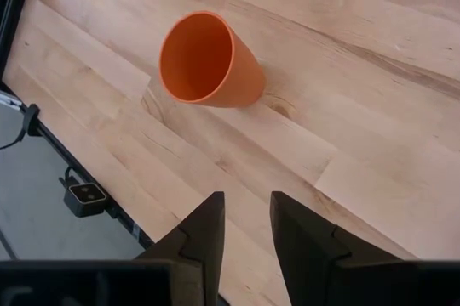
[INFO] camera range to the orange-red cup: 31 cm
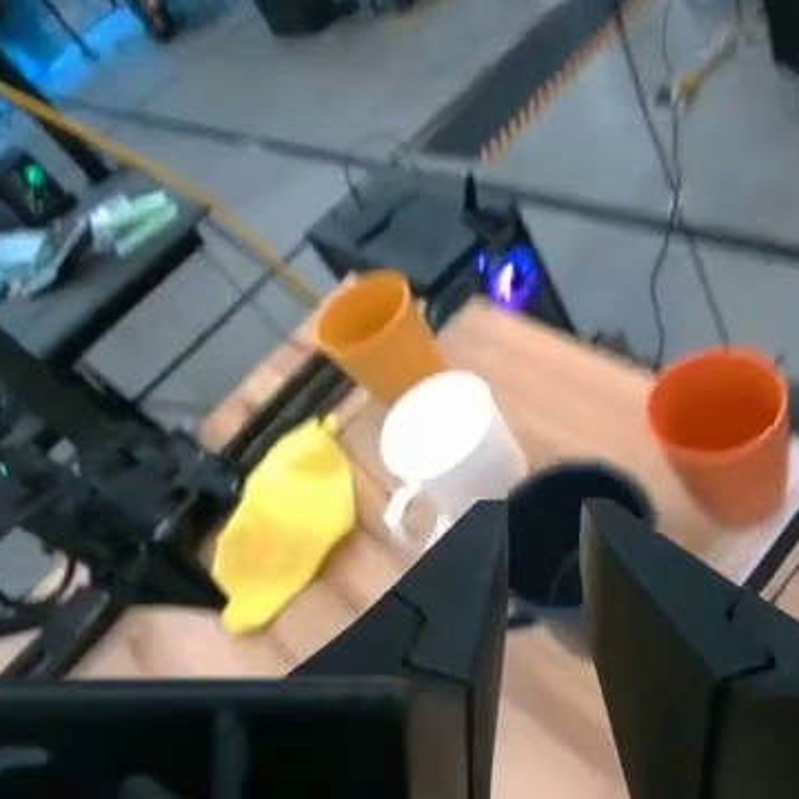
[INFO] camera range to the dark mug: 45 cm
